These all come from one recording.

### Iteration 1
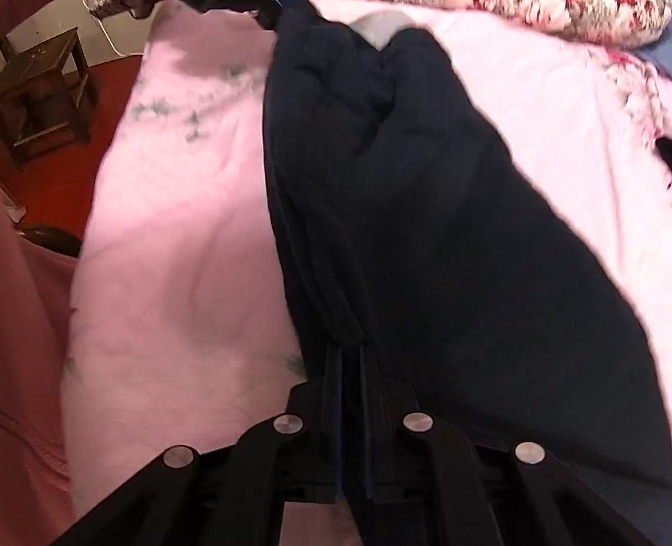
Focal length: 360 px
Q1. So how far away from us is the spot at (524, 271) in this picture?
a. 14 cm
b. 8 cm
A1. a.

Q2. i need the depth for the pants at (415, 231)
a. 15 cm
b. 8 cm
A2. a.

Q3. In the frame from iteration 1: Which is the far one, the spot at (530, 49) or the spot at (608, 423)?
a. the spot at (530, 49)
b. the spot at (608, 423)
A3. a.

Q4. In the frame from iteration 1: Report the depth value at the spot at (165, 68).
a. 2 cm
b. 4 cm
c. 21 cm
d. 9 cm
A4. c.


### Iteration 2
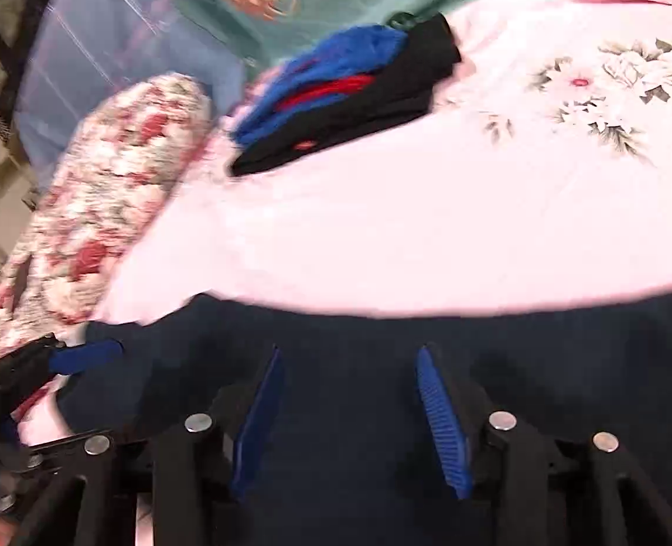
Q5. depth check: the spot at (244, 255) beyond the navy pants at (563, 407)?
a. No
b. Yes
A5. b.

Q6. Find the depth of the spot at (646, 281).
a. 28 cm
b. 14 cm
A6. b.

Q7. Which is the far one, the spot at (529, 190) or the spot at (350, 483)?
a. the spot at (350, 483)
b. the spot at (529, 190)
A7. b.

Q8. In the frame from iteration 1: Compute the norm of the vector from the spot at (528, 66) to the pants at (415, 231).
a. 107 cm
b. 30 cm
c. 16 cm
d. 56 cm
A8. b.

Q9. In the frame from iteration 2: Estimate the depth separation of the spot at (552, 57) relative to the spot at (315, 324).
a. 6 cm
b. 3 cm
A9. a.

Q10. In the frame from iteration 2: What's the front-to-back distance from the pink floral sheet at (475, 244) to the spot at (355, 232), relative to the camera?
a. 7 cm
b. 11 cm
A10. a.

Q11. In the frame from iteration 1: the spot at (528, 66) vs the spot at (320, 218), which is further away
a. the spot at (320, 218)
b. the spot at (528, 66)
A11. b.

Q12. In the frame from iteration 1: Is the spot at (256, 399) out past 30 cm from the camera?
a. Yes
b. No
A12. b.

